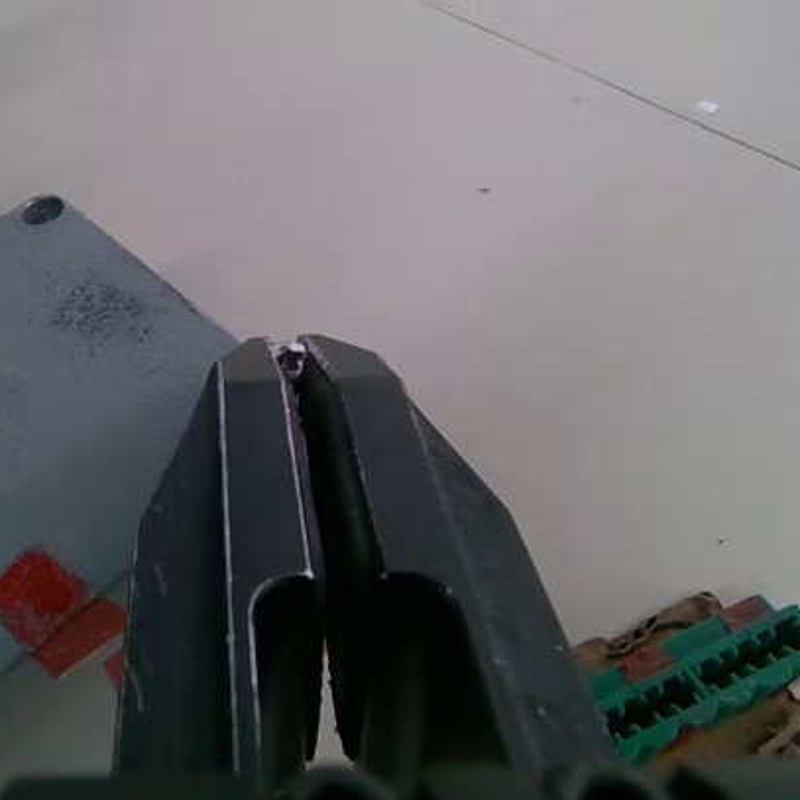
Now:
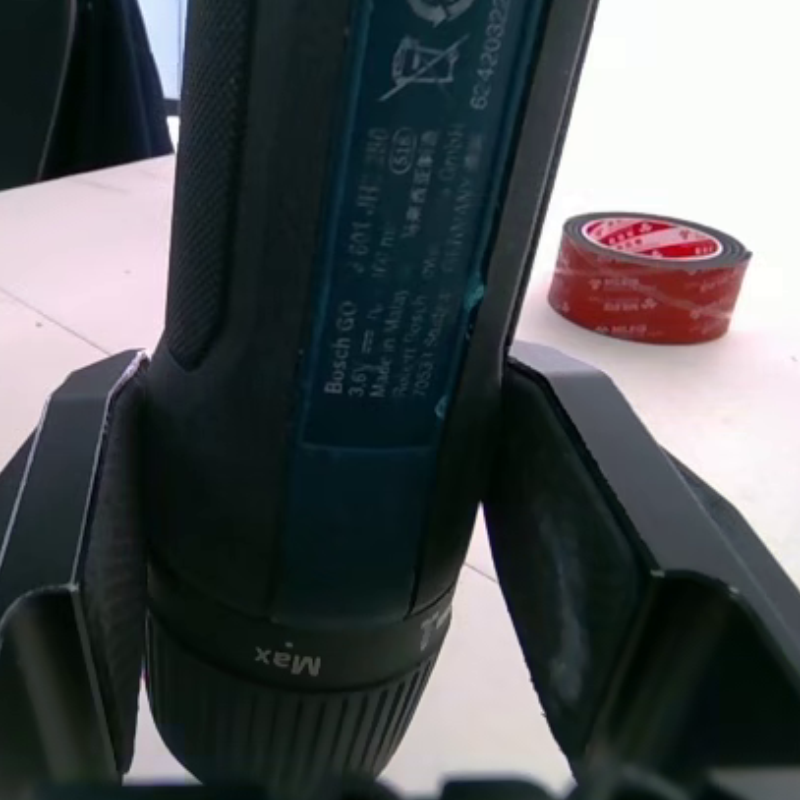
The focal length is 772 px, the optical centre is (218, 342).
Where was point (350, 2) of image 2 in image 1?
moved
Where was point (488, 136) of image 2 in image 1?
moved
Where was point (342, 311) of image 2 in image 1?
moved
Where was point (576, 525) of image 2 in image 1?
on the gripper
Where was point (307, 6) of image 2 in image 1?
moved
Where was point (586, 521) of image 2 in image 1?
on the gripper
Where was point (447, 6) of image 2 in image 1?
out of view
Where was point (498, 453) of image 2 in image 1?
on the gripper
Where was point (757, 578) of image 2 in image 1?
on the gripper
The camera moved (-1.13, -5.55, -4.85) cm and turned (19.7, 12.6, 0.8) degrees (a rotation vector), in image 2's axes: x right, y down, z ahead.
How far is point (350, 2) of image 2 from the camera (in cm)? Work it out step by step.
Match in image 1: it moved, so can't triangulate
Estimated depth ≈ 5.8 cm
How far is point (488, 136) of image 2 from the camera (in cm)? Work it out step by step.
Match in image 1: it moved, so can't triangulate
Estimated depth ≈ 6.2 cm
